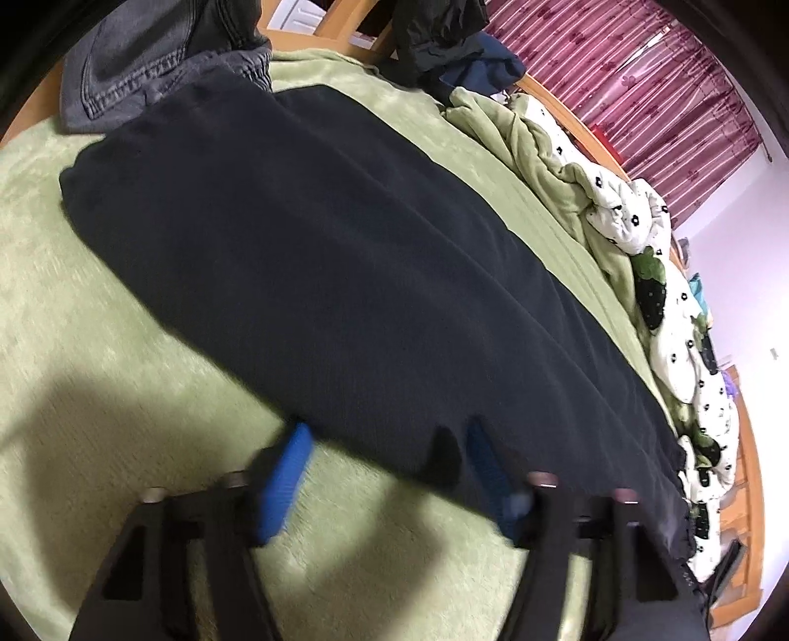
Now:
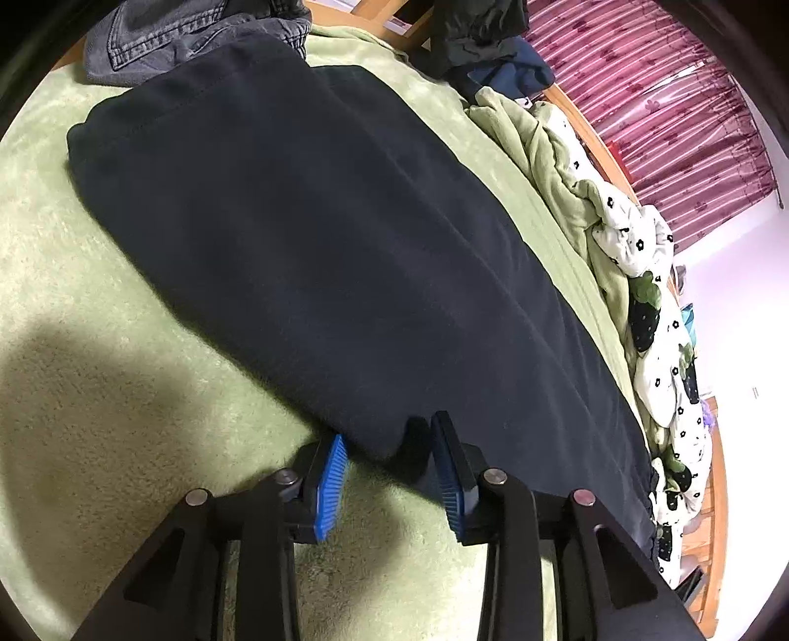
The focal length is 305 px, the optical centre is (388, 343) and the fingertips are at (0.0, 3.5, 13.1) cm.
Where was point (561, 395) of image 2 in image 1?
[568, 380]
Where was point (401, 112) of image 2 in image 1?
[367, 122]
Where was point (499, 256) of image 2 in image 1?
[483, 248]
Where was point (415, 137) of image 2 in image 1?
[383, 145]
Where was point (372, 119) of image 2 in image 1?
[335, 132]
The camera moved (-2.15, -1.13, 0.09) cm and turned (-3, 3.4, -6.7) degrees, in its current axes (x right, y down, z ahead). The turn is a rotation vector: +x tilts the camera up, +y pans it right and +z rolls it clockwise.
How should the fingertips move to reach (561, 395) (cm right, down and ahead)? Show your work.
In image 1: (568, 380)
Lens distortion: too large to triangulate
Depth by eye ~ 19.1 cm
Right of the camera ~ 12.4 cm
Down from the camera ~ 3.7 cm
Offset = (right, down, depth) - fingertips = (12.4, 3.7, 19.1) - (0.0, 3.5, 13.1) = (12.4, 0.2, 6.0) cm
Would the fingertips close on that exact spot? no
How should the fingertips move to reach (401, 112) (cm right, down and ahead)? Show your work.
In image 1: (367, 122)
Lens distortion: too large to triangulate
Depth by eye ~ 22.3 cm
Right of the camera ~ 1.1 cm
Down from the camera ~ -21.5 cm
Offset = (right, down, depth) - fingertips = (1.1, -21.5, 22.3) - (0.0, 3.5, 13.1) = (1.1, -25.0, 9.2) cm
Would the fingertips close on that exact spot? no
